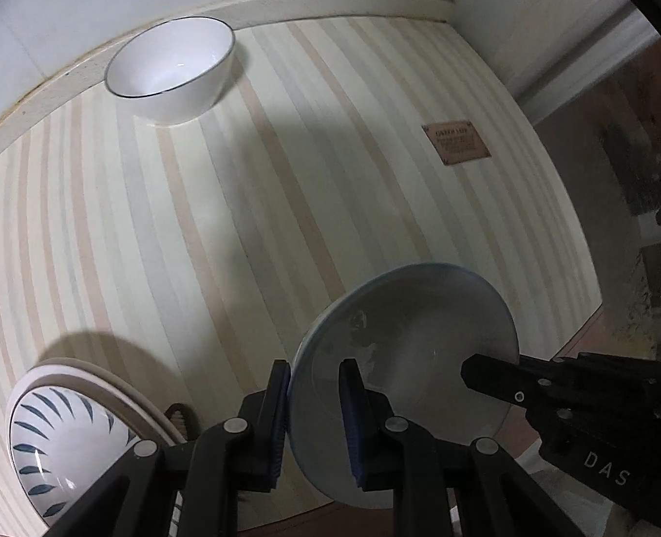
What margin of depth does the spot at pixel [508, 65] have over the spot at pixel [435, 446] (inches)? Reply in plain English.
Around 10.2 in, I think.
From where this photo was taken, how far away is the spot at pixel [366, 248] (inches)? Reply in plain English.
Its depth is about 9.4 in.
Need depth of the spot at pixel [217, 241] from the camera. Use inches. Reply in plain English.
8.4 in or so.
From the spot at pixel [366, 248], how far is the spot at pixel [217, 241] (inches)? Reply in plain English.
It comes to 4.5 in.
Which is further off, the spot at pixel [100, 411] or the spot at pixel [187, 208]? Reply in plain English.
The spot at pixel [187, 208], by depth.
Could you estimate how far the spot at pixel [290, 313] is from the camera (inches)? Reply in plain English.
Estimated at 8.6 in.
